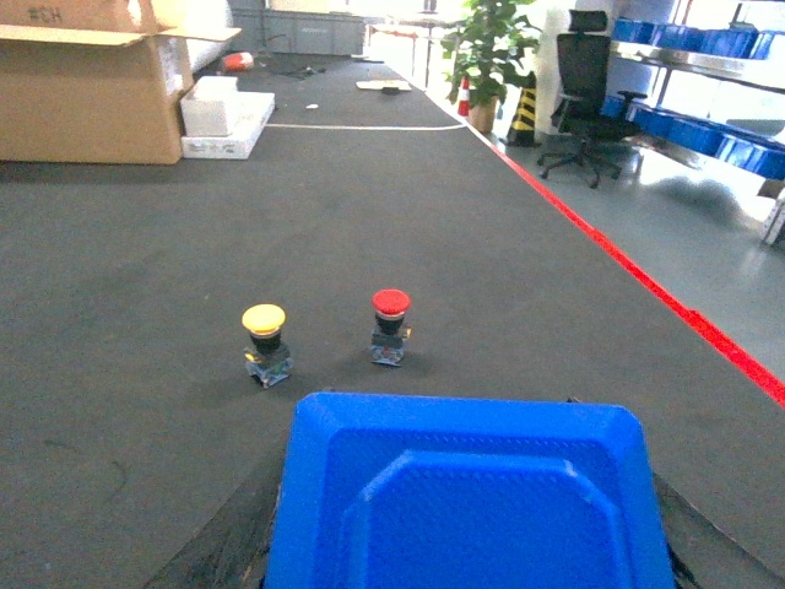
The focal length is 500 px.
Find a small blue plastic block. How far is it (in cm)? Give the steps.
Location: (410, 491)
Edges: (282, 490), (654, 490)
Apparent size = 654 − 282 = 372 px
Physical size ≈ 4.9 cm
Depth = focal length × physical size / apparent size = 500 × 4.9 / 372 = 6.6 cm
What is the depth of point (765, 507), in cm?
42.0
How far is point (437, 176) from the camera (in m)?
1.11
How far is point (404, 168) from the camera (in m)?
1.14
